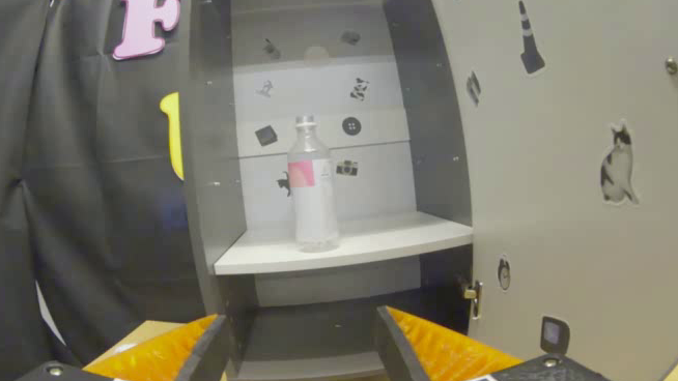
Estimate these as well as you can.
Do you have the door in sight?
Answer:
Yes
Is it more than 30 centimeters from the camera to the spot at (304, 31)?
Answer:
Yes
Is the grey cabinet at (204, 115) less than 79 centimeters out from the lens?
Answer:
Yes
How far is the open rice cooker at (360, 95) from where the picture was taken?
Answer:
I'd need a view that shows the open rice cooker, and this one doesn't.
